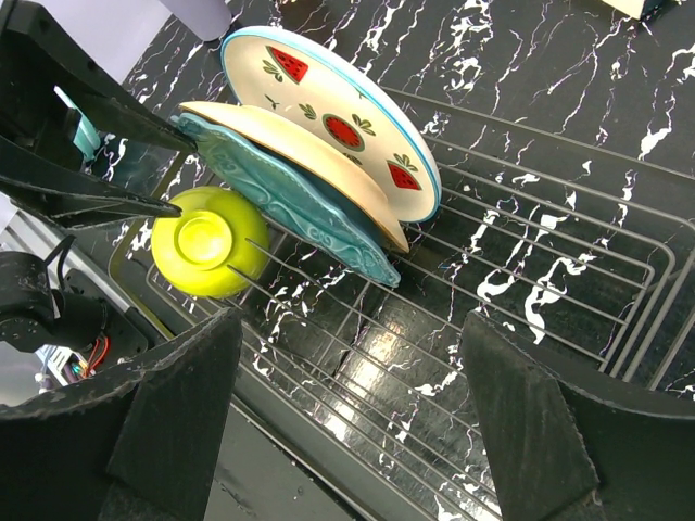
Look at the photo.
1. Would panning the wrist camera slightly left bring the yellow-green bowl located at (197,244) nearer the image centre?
yes
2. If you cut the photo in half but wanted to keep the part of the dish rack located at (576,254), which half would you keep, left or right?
right
